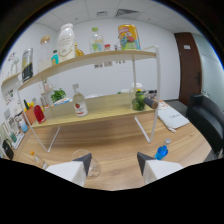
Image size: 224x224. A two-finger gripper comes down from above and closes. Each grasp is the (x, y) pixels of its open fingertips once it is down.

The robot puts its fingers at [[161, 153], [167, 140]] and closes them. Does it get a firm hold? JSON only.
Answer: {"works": true}

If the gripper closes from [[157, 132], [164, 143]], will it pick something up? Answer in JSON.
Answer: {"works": false, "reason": "finger_hits_object"}

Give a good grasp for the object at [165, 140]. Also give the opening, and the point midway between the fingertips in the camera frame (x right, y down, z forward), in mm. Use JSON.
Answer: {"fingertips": [[161, 140], [168, 153]], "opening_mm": 58, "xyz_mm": [162, 105, 217]}

